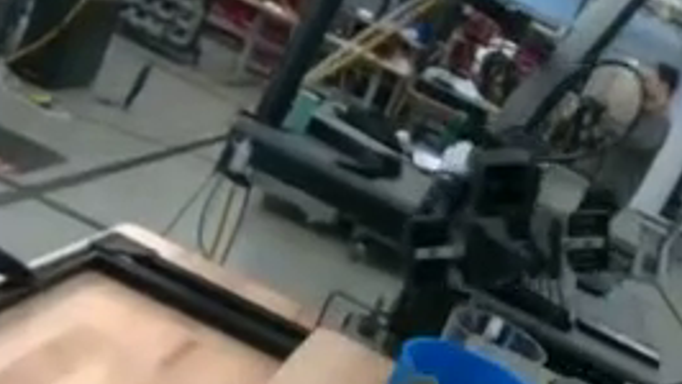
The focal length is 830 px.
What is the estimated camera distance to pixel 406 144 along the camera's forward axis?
157.9 cm

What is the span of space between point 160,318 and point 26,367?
0.677 ft

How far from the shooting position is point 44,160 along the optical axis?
368.1 centimetres

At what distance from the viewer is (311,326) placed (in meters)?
1.009

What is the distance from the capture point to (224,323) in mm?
947

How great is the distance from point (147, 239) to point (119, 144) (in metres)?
3.336

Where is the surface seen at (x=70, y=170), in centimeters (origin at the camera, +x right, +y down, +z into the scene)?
(-114.6, -8.4, 371.2)

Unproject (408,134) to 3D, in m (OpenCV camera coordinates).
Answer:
(0.135, -0.108, 1.610)

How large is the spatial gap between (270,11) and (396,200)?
4.248 metres

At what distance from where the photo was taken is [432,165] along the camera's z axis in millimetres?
1538

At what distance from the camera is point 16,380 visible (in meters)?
0.695

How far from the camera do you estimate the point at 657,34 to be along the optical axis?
16.387 ft

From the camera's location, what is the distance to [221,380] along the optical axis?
83.0 cm

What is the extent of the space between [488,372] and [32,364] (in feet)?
1.388

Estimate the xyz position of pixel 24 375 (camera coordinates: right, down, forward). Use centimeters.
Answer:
(-26.2, 15.4, 70.8)

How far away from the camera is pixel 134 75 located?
17.871 ft
